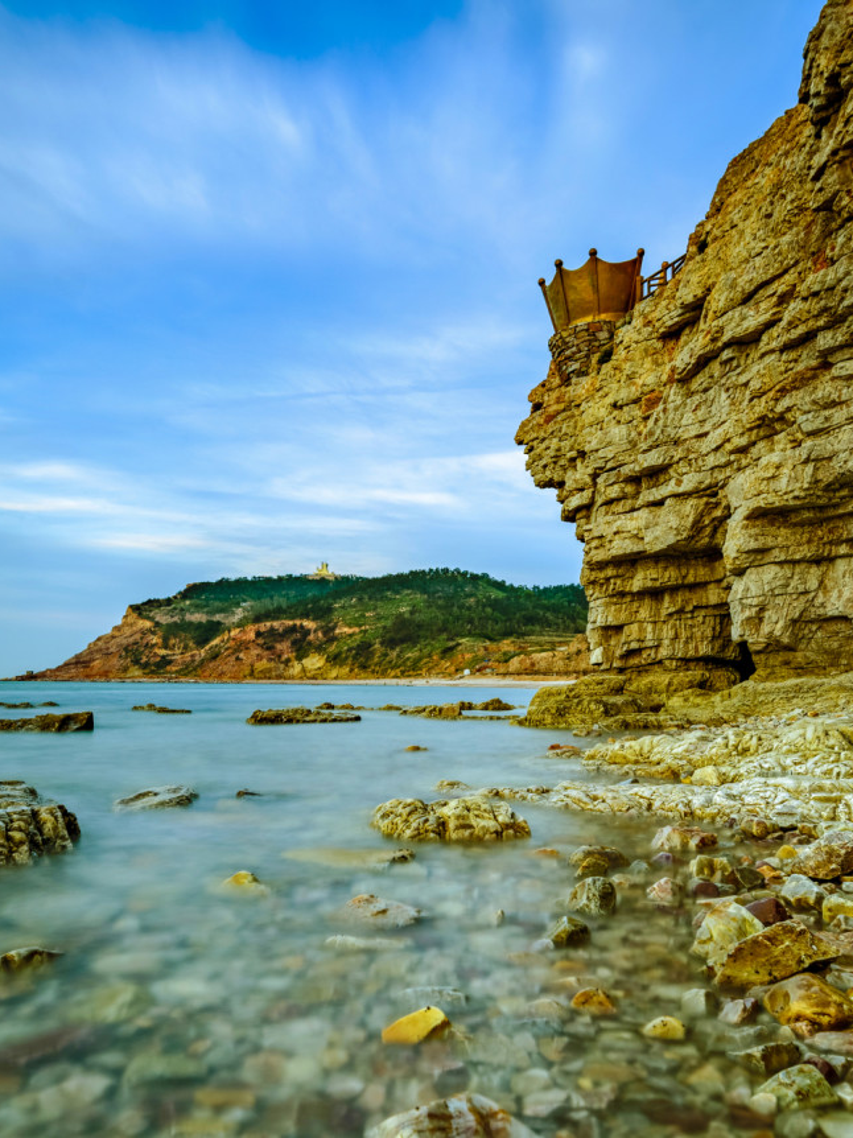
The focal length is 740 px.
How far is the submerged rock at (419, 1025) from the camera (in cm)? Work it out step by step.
Edge pixels: (383, 1042), (445, 1013)
Actual size ~ 29.9 cm
Size in the image = sqrt((445 - 383)**2 + (1042 - 1013)**2) = 68 px
Distance from the camera = focal length * actual size / size in the image = 740 * 29.9 / 68 = 325.4 cm
